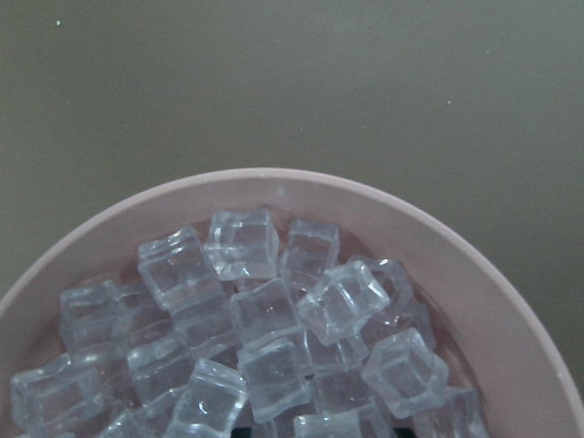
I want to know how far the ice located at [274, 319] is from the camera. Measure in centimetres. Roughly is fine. Maybe 16 cm.
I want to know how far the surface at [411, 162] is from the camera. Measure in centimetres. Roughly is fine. Maybe 24 cm.
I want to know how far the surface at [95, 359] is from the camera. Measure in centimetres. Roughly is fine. Maybe 16 cm.
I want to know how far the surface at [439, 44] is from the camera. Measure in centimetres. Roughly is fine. Maybe 26 cm.
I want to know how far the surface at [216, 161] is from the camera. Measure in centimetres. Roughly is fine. Maybe 25 cm.
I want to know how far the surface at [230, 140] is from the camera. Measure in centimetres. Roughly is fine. Maybe 25 cm.
